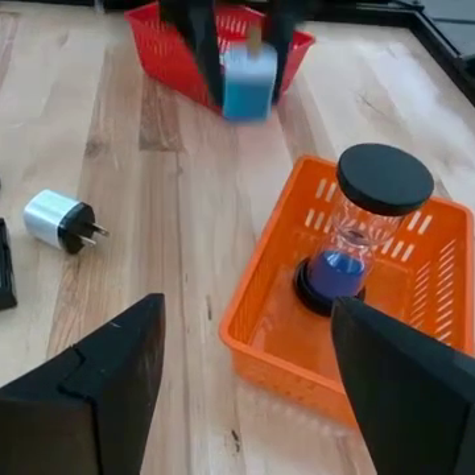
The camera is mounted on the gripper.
Q1. Which way is the orange basket at pixel [396, 293], left or right of the gripper jaws? Use a full sentence.
A1. Relative to the end effector, the orange basket at pixel [396, 293] falls on the right.

Q2. How far ahead along the tool axis is the orange basket at pixel [396, 293] from the TCP? No need to be exact. Use a full sentence.
A2. Along the tool axis, the orange basket at pixel [396, 293] sits beyond the tool tip by 16 cm.

Q3. Is the blue-sand hourglass at pixel [363, 224] still farther away than 29 cm along the line the tool tip is pointing? Reply YES or NO.
A3. NO

Q4. Horizontal alignment with the blue-sand hourglass at pixel [363, 224] requires moving which way, left or right? Use a full sentence.
A4. To reach the blue-sand hourglass at pixel [363, 224], the hand has to go right.

